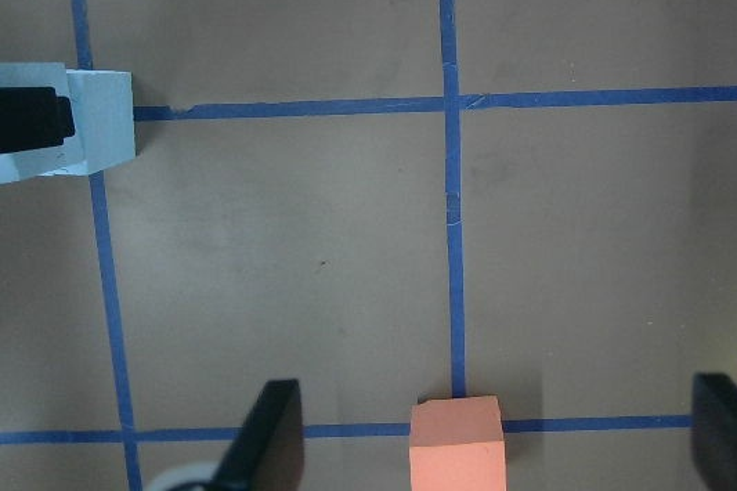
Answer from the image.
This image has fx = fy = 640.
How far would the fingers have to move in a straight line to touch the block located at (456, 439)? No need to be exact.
28 cm
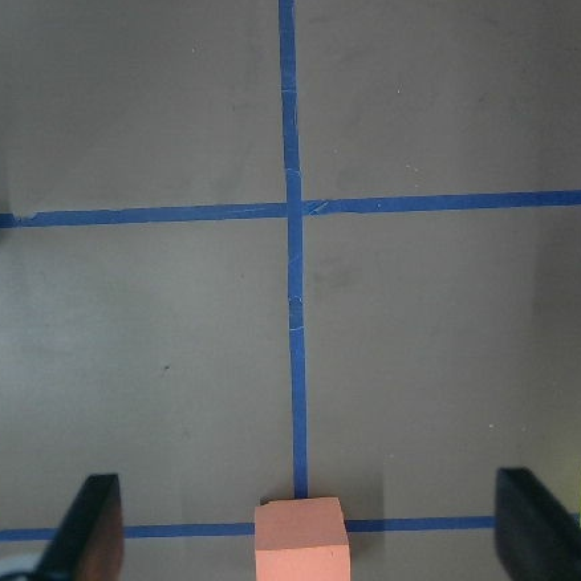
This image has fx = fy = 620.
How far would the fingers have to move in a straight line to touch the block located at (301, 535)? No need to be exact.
28 cm
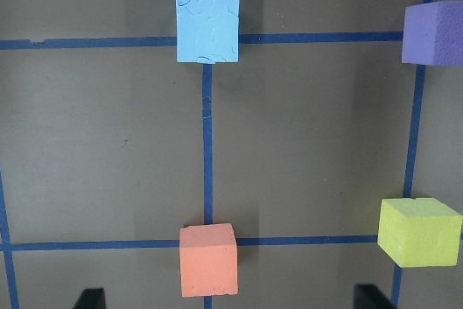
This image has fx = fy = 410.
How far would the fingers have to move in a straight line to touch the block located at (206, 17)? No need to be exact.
28 cm
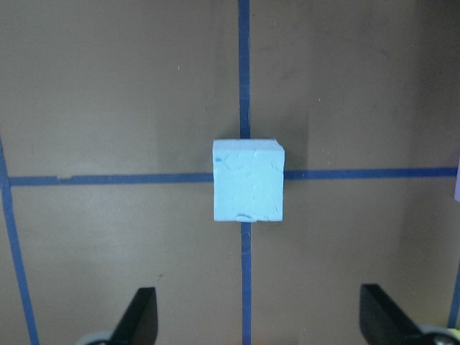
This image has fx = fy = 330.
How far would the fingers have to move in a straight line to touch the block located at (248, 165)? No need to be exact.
13 cm
